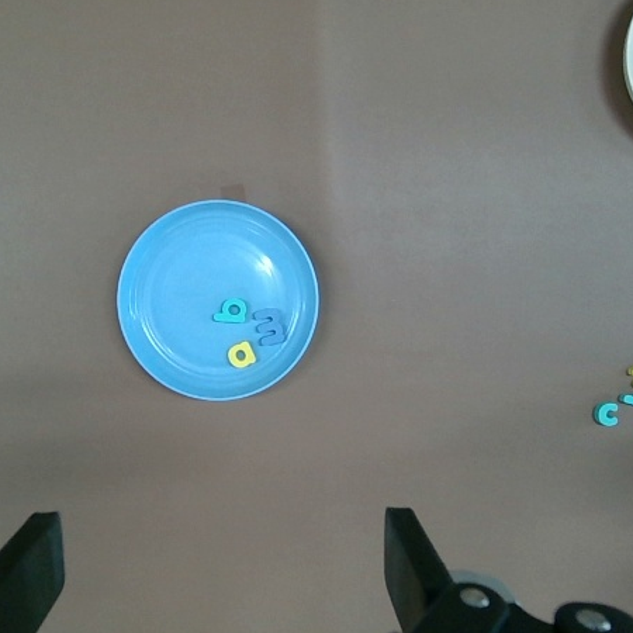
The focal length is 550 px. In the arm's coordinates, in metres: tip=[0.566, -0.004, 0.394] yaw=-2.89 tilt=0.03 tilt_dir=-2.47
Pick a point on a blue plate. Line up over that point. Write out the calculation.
Blue plate: at (210, 259)
Where the gripper would land: (239, 346)
Gap right in the picture ≈ -0.028 m
Gap up in the picture ≈ 0.090 m
Picture right, in the arm's axes = (cos(yaw), sin(yaw)) = (cos(-2.89), sin(-2.89)) = (-0.969, -0.249)
Picture up, in the arm's axes = (-sin(yaw), cos(yaw)) = (0.249, -0.969)
Move = gap right · picture right + gap up · picture up = -0.028 · (-0.969, -0.249) + 0.090 · (0.249, -0.969) = (0.050, -0.080) m
New position = tip + move = (0.566, -0.004) + (0.050, -0.080) = (0.616, -0.084) m
Length of the move = √(0.050² + (-0.080)²) = 0.094 m
Lined up already (within 0.02 m)? 0.094 ≥ 0.02, so no
